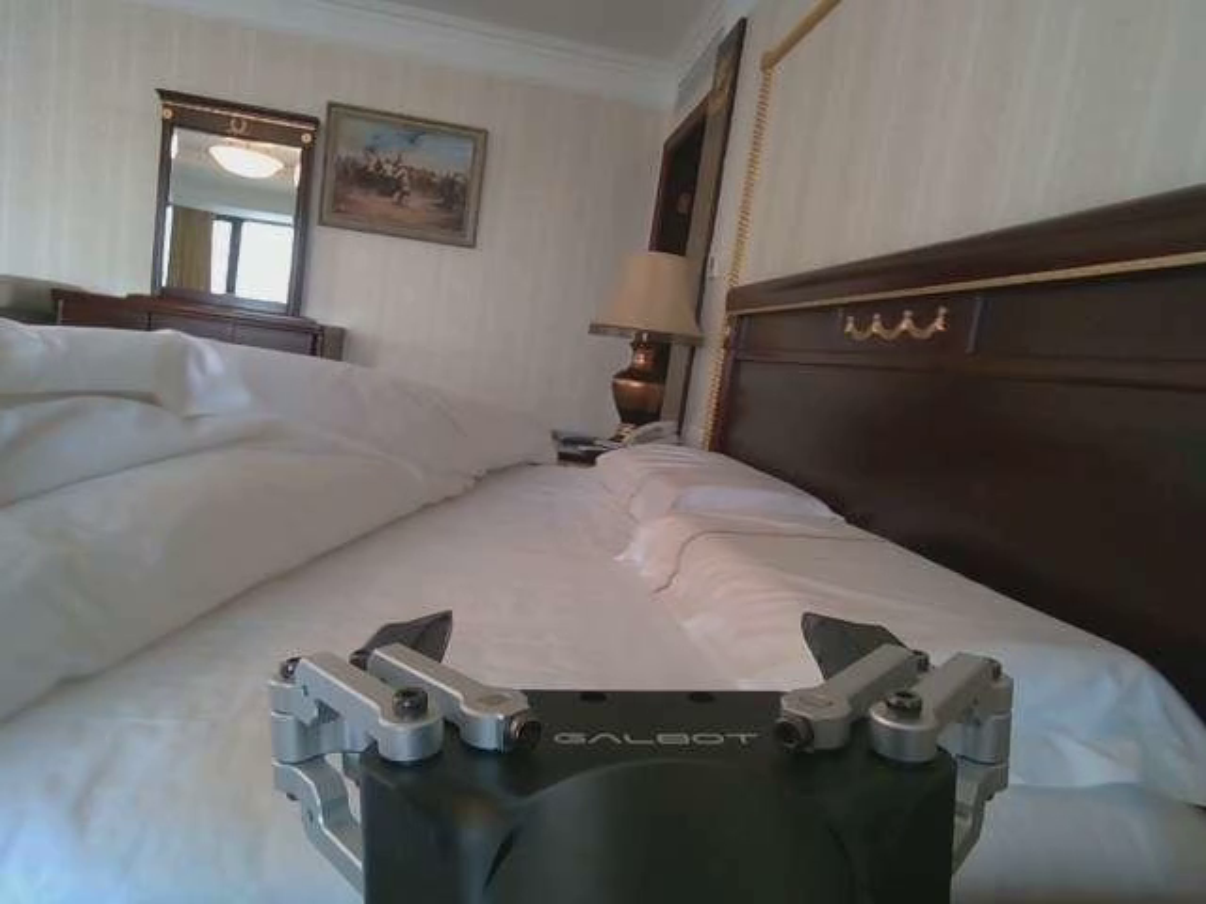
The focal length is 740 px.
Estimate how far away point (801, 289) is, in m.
1.834
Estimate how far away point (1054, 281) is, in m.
1.016
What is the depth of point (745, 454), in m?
2.122
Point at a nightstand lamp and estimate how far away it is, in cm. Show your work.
Pixel: (651, 309)
Edges: (612, 395), (684, 258)
Span in pixels = √((684 − 612)² + (395 − 258)²) = 155 px
Real span ≈ 57.0 cm
Depth = focal length × real span ÷ span in pixels = 740 × 57.0 ÷ 155 = 272.1 cm
